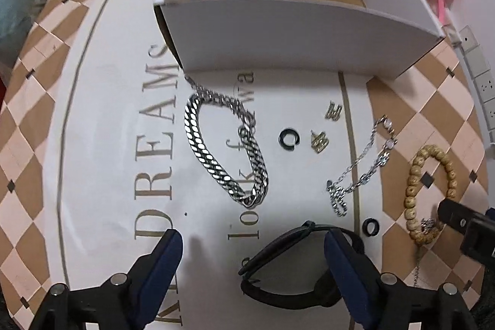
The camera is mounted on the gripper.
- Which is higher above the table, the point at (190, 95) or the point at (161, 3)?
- The point at (161, 3)
